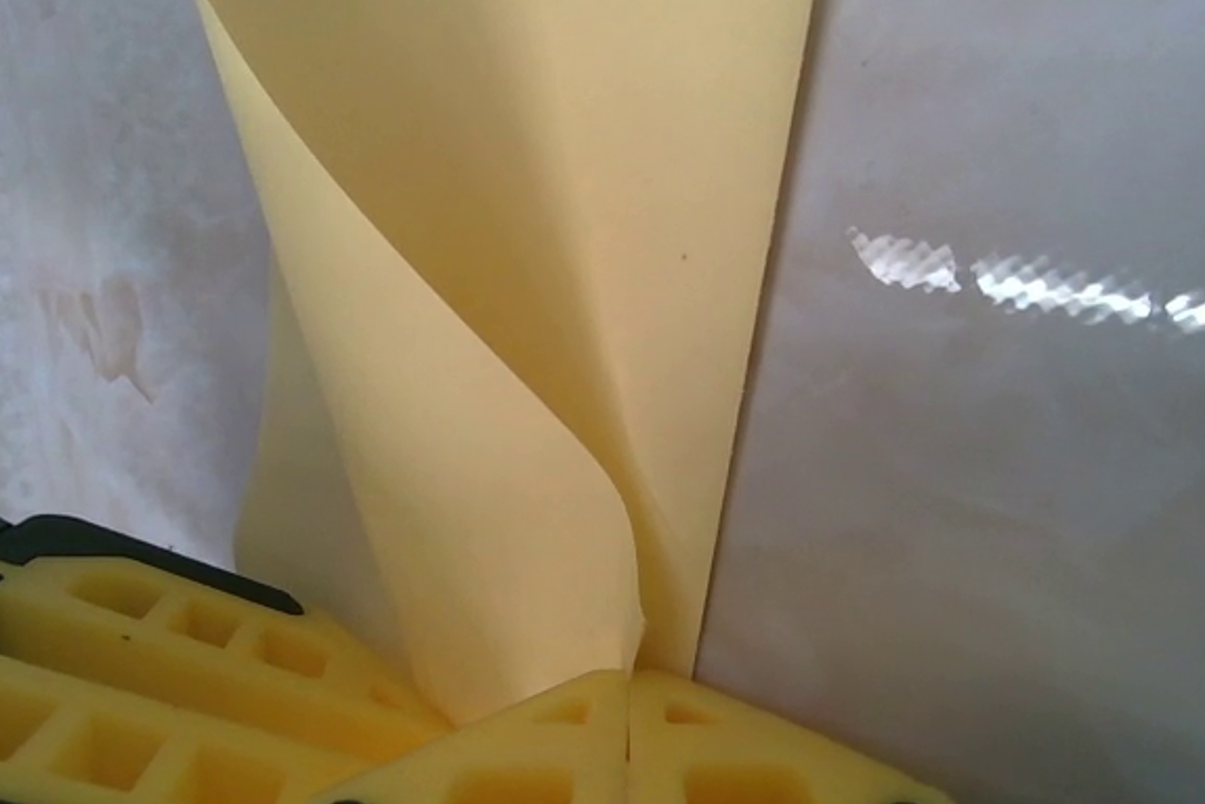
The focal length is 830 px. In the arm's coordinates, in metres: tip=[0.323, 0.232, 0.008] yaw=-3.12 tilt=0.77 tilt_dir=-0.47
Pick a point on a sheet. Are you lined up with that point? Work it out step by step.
Sheet: pixel (563, 204)
Where the gripper would land if lowered vertically: (645, 706)
Gap right in the picture ≈ -0.006 m
Gap up in the picture ≈ 0.056 m
Picture right, in the arm's axes = (cos(yaw), sin(yaw)) = (cos(-3.12), sin(-3.12)) = (-1.000, -0.022)
Picture up, in the arm's axes = (-sin(yaw), cos(yaw)) = (0.022, -1.000)
Move = gap right · picture right + gap up · picture up = -0.006 · (-1.000, -0.022) + 0.056 · (0.022, -1.000) = (0.007, -0.056) m
Goal = tip + move = (0.323, 0.232) + (0.007, -0.056) = (0.330, 0.176) m
Length of the move = √(0.007² + (-0.056)²) = 0.056 m
Lined up (within 0.02 m)? 0.056 ≥ 0.02, so no
